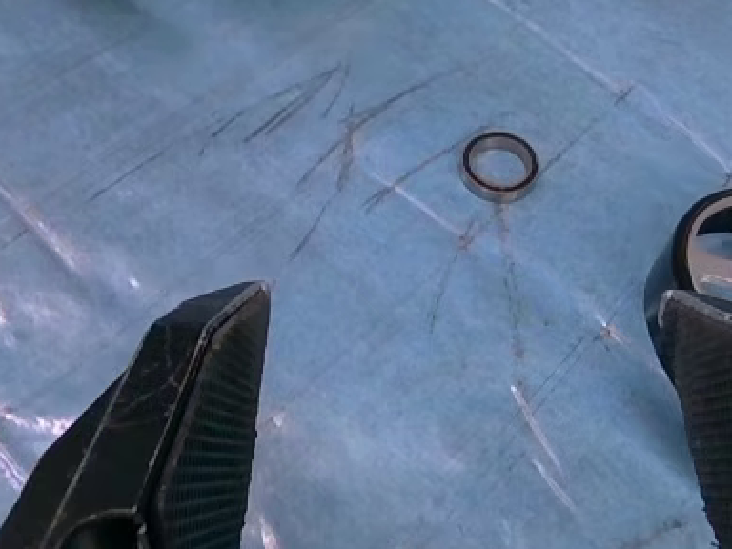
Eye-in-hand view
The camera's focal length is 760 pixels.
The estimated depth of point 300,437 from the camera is 6.0 inches.
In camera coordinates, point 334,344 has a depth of 6.5 inches.
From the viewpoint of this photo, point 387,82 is 8.2 inches away.
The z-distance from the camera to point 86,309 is 6.5 inches.
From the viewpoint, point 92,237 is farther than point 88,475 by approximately 4.3 inches.
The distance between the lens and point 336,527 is 5.7 inches.
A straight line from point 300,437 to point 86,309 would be 2.2 inches long.
